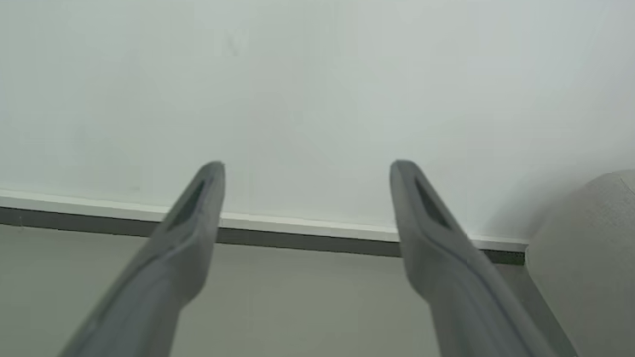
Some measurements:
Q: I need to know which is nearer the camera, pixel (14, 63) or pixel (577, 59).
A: pixel (14, 63)
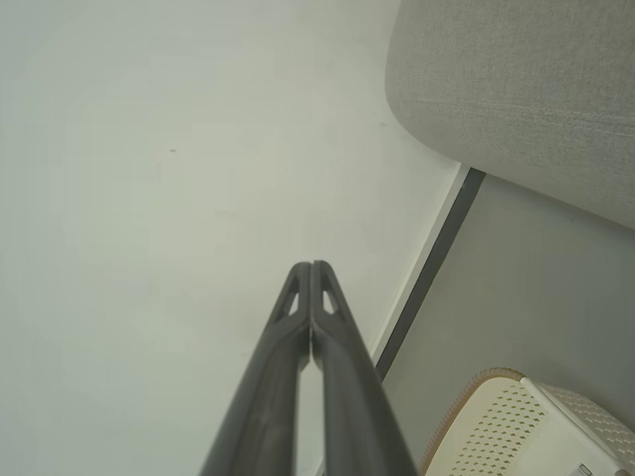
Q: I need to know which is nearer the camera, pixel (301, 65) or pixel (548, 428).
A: pixel (548, 428)
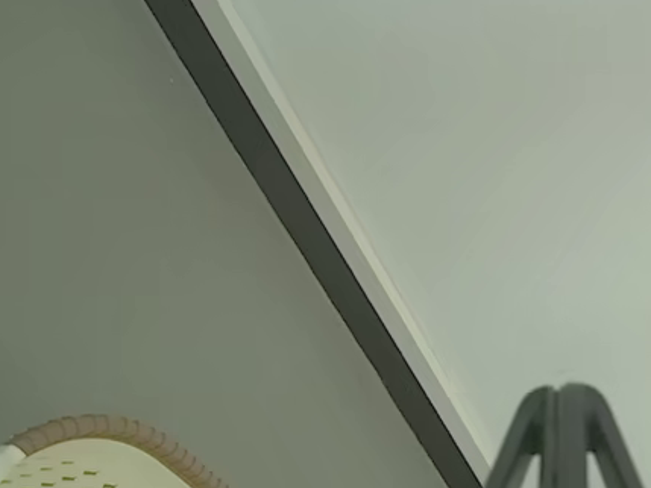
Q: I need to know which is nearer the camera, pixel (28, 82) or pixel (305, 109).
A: pixel (28, 82)
